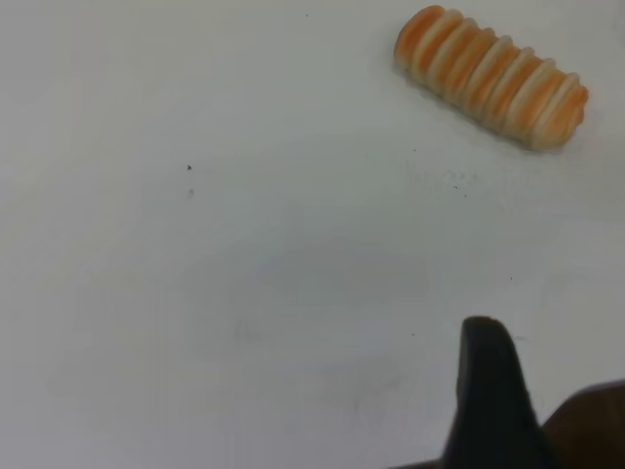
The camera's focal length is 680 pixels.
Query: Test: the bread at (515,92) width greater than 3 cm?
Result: yes
